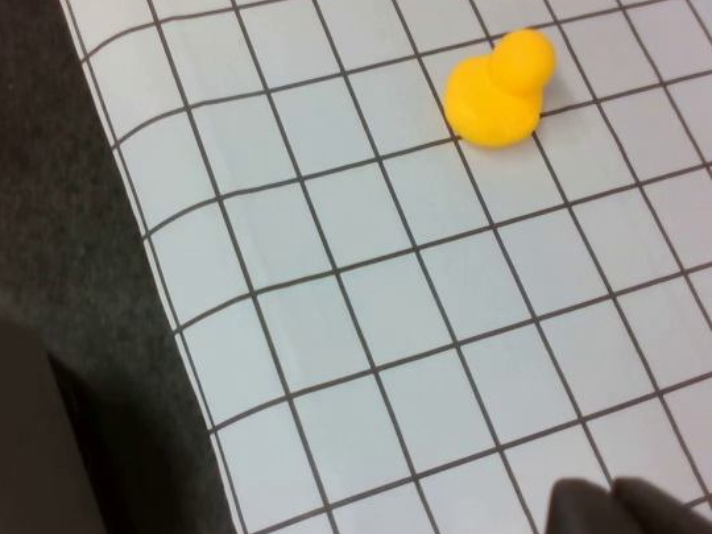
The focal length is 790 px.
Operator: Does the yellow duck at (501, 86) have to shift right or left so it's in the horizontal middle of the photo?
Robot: Left.
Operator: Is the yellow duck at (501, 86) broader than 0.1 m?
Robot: No.
